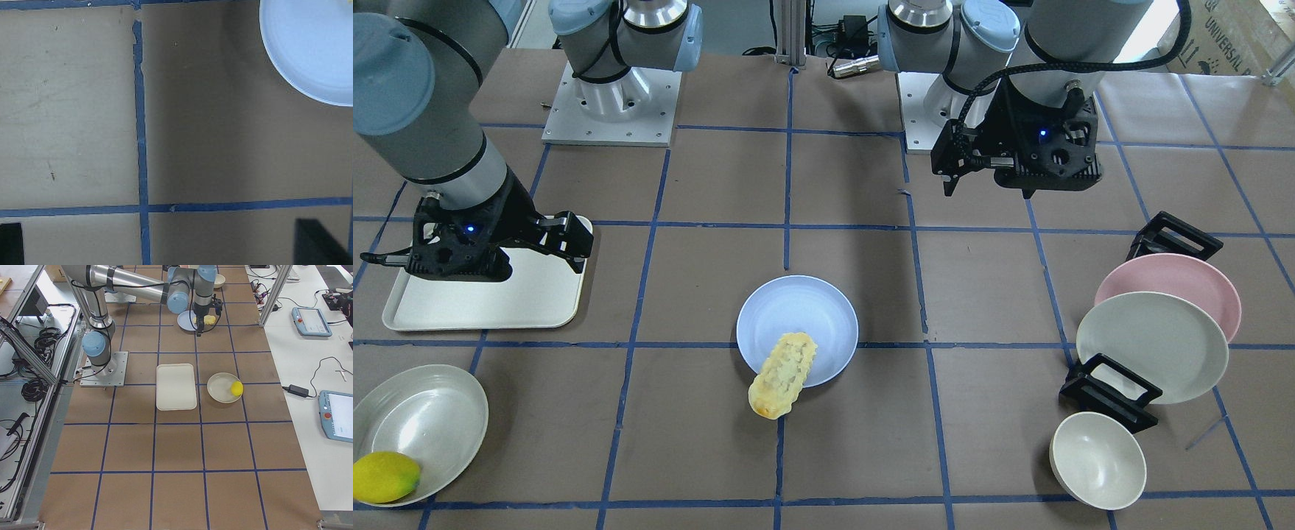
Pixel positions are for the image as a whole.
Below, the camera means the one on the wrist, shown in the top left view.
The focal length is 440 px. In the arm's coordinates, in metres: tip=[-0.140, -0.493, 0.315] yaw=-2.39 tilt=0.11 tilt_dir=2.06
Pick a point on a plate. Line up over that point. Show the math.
Plate: pixel (347, 55)
Where the gripper would land: (140, 62)
Gap right in the picture: about 0.216 m
Gap up in the picture: about 0.006 m
Picture right, in the arm's axes = (cos(yaw), sin(yaw)) = (cos(-2.39), sin(-2.39)) = (-0.731, -0.683)
Picture up, in the arm's axes = (-sin(yaw), cos(yaw)) = (0.683, -0.731)
Move = gap right * picture right + gap up * picture up = 0.216 * (-0.731, -0.683) + 0.006 * (0.683, -0.731) = (-0.154, -0.152) m
New position = tip + move = (-0.140, -0.493) + (-0.154, -0.152) = (-0.294, -0.645) m
Length of the move = sqrt((-0.154)^2 + (-0.152)^2) = 0.216 m
Already lined up (within 0.02 m)? 0.216 >= 0.02, so no
